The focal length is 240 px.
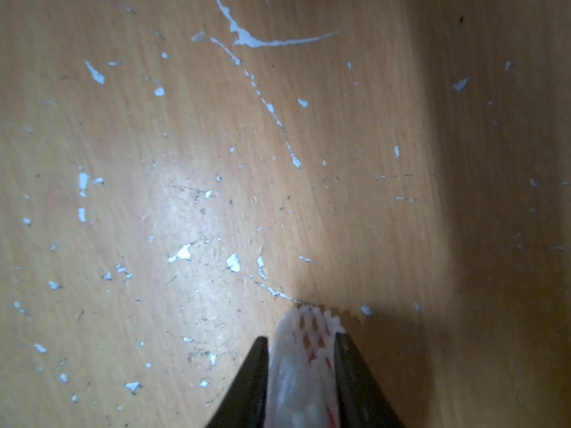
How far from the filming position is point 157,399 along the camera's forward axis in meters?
0.132

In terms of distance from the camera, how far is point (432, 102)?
10.3 cm

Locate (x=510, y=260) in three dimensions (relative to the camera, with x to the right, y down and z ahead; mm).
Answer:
(107, 21, 108)

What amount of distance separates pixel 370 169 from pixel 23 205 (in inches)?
6.76

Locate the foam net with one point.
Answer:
(315, 325)

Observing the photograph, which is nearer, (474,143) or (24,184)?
(474,143)

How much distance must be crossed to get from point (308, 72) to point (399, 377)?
14.6 centimetres

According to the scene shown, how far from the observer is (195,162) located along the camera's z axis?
0.380 feet

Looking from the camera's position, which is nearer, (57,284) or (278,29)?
(278,29)

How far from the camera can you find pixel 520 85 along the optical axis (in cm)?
9.9

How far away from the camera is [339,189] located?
11.1 cm

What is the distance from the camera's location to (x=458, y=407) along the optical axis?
0.390 ft

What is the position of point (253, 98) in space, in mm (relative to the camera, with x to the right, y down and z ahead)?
(-14, -49, 110)

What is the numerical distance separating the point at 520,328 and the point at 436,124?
0.102m

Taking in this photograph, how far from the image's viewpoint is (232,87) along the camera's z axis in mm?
110

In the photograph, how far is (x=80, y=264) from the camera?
0.416ft

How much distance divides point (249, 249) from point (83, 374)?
112mm
